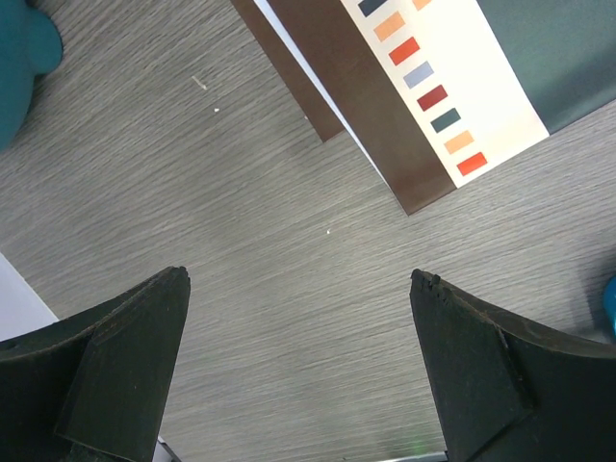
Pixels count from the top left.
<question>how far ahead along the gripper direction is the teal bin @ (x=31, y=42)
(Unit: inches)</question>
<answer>5.3 in</answer>
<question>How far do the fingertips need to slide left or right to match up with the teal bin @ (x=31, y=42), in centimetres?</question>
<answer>15.0 cm to the left</answer>
